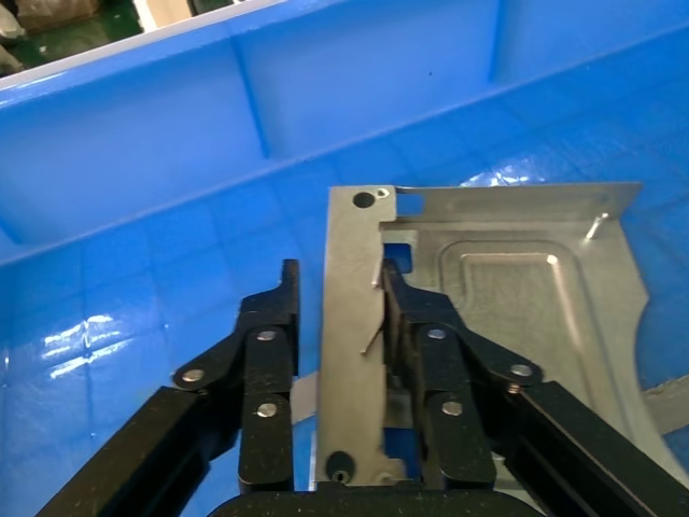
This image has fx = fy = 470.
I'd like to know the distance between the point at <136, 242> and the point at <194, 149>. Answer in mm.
~74 mm
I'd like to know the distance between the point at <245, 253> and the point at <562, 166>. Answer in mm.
~211 mm
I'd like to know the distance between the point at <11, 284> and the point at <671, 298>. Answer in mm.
~388 mm
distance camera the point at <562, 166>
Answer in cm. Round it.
The point at <562, 166> sits about 31 cm away.
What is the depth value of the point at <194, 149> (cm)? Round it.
I'd estimate 29 cm.
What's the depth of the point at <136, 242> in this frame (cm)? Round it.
30 cm from the camera.
